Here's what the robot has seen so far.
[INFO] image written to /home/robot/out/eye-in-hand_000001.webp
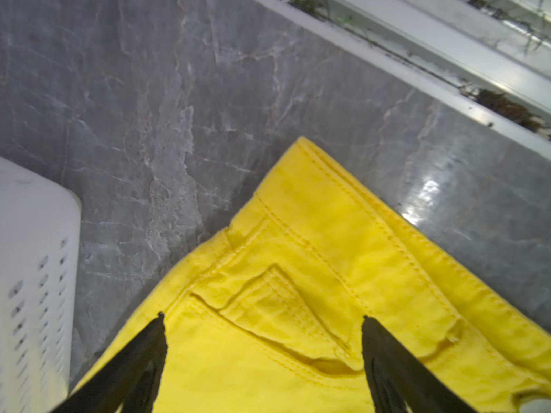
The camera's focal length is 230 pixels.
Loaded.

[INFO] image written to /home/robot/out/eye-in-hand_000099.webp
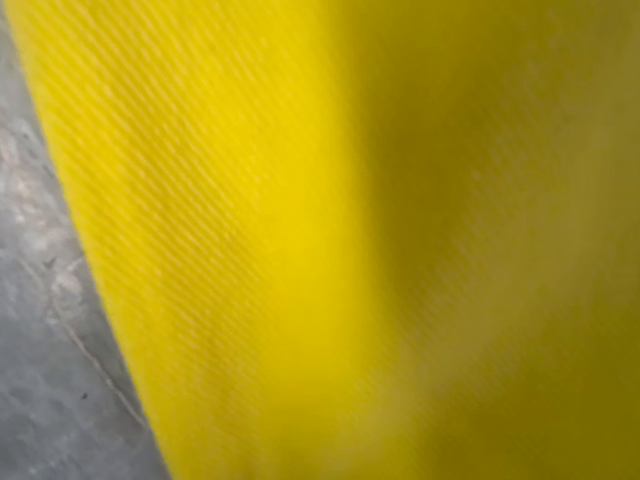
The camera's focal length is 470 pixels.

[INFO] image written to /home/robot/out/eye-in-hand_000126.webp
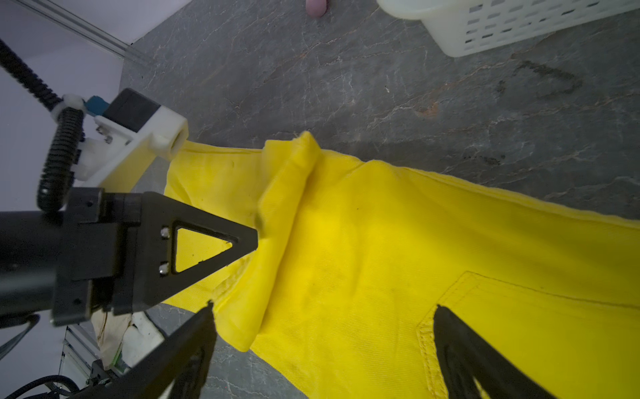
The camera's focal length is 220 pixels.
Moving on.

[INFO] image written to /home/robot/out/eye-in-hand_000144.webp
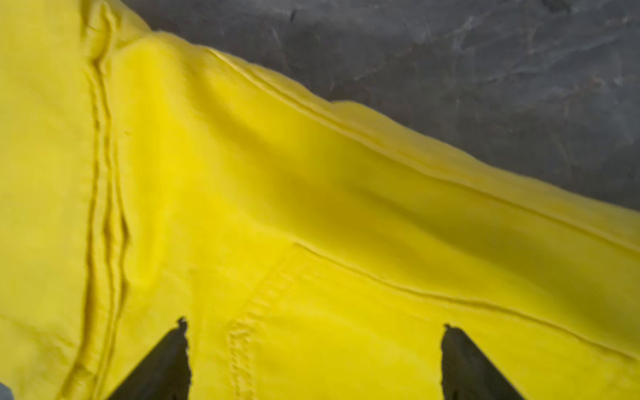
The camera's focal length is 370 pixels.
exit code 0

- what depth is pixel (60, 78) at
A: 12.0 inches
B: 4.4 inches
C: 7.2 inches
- C
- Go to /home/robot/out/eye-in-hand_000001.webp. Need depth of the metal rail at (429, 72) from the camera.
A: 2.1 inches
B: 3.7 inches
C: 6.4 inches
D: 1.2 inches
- B
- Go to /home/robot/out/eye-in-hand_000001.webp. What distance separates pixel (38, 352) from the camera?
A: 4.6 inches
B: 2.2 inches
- A
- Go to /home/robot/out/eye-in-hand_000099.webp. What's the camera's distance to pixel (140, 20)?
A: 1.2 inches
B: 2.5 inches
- B
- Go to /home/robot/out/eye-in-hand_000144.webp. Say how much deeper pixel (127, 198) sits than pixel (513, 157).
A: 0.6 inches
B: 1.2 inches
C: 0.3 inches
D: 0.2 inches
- B
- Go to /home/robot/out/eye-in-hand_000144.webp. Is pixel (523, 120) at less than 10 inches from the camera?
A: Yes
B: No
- A
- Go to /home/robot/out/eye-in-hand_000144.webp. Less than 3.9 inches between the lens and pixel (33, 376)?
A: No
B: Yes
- A
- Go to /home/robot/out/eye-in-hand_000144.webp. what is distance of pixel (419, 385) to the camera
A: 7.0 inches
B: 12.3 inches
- A
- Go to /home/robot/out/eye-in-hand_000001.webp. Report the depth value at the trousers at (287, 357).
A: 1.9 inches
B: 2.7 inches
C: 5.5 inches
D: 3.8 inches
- C
